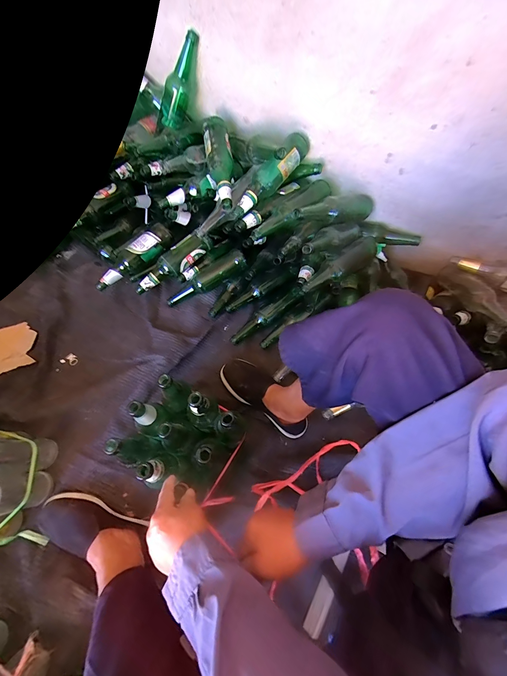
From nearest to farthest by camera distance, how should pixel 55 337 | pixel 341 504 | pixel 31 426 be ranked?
pixel 341 504 < pixel 31 426 < pixel 55 337

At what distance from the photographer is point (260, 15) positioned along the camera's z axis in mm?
603

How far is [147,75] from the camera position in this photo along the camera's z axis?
0.814 m

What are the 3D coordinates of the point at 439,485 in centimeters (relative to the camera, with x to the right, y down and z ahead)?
(20.2, 15.9, 31.1)

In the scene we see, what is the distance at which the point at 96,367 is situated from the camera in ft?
2.546

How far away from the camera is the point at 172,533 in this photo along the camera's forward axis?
0.375 m

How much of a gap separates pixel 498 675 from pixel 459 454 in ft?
0.529

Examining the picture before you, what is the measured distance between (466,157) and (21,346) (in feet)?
3.890

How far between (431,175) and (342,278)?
12.09 inches

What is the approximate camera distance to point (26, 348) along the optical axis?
783 mm

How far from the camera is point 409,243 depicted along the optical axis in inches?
31.19

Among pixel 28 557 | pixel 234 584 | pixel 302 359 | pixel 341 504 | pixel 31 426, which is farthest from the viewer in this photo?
pixel 31 426

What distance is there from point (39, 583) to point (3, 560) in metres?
0.109

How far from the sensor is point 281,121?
0.751 metres

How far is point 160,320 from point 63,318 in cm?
28.2

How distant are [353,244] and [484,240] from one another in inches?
12.72

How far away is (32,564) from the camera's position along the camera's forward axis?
0.582 metres

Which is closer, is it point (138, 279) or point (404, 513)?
point (404, 513)

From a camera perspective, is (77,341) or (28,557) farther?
(77,341)

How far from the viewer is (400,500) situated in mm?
326

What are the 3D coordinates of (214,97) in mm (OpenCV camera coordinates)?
(-106, -651, 780)

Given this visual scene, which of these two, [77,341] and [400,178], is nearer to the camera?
[400,178]

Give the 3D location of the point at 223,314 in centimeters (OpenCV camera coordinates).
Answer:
(-8.9, -6.9, 85.1)
